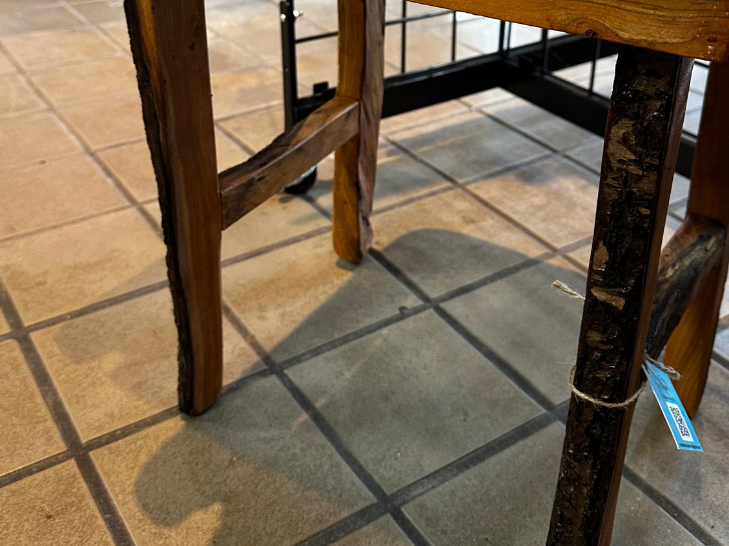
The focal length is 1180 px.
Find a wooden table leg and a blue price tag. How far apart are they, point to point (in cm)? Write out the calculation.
Wooden table leg: at (613, 336), depth ≈ 74.3 cm
Blue price tag: at (672, 407), depth ≈ 77.4 cm
Gap in the image plane ≈ 6.8 cm
Depth gap = 77.4 − 74.3 = 3.1 cm
Straight-line distance = √(gap in the image plane² + depth gap²) = √(6.8² + 3.1²) = 7.5 cm
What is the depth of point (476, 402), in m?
1.059
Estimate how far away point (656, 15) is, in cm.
62.8
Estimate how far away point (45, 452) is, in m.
0.989
